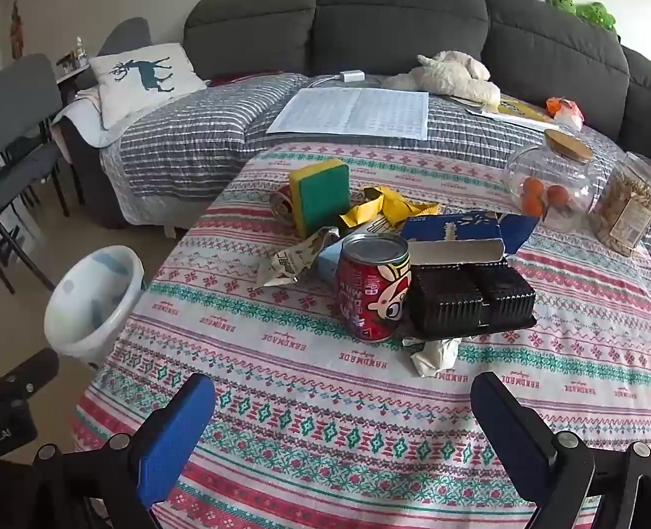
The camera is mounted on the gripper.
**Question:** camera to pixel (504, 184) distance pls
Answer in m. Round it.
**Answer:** Its depth is about 0.44 metres.

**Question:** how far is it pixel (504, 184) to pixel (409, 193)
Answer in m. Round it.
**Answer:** About 0.18 metres, straight-line.

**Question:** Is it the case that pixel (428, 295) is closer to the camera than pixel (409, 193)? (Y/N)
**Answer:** Y

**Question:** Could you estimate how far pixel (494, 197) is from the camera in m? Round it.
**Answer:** The camera is 0.41 metres from pixel (494, 197).

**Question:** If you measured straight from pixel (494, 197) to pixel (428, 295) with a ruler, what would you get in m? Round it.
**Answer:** Estimated: 0.29 metres.

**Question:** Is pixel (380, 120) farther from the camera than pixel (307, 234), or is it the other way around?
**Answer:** My answer is pixel (380, 120).

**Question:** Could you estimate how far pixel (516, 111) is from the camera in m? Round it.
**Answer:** The depth is 0.58 metres.

